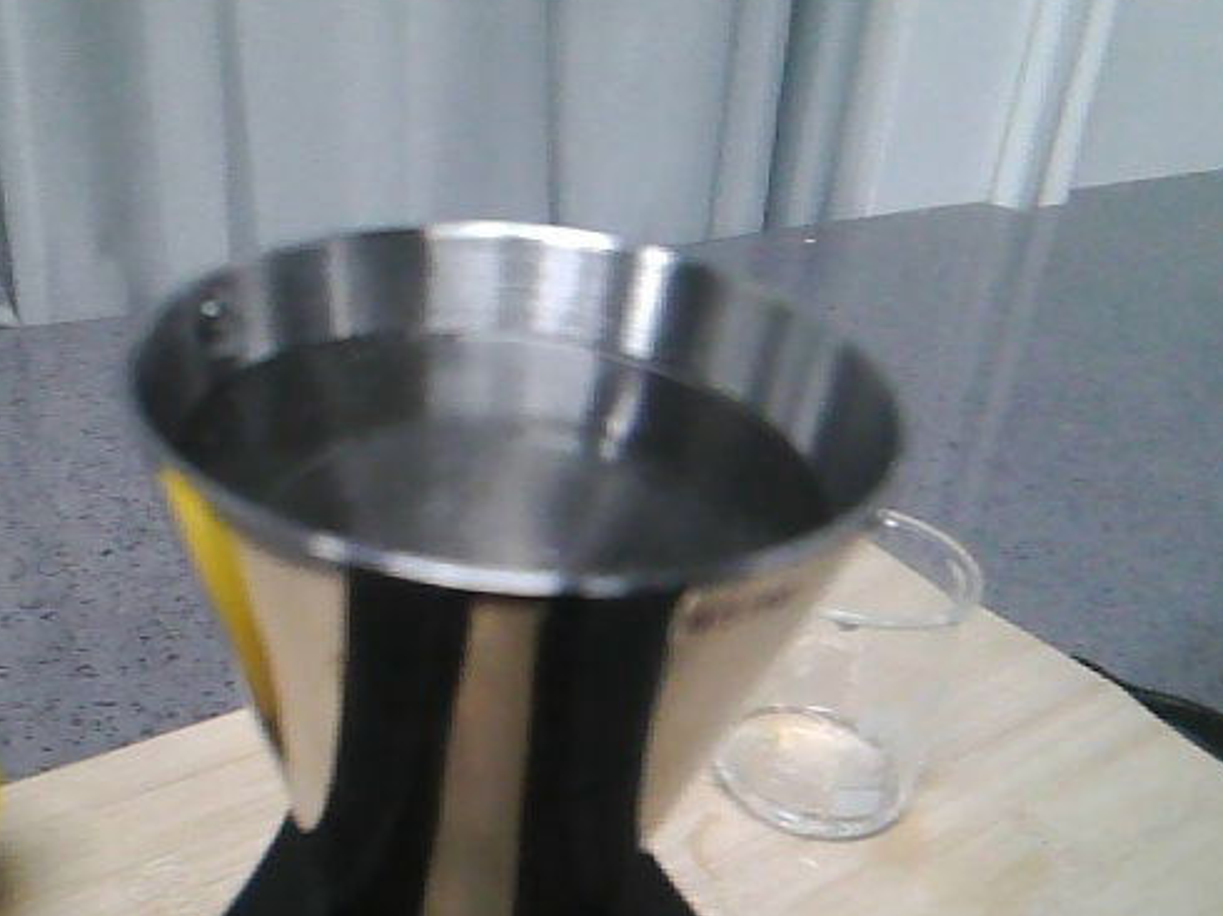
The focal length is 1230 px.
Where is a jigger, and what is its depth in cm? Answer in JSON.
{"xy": [517, 487], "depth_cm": 9.5}
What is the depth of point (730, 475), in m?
0.090
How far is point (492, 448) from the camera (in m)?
0.096
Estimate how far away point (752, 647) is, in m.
0.063
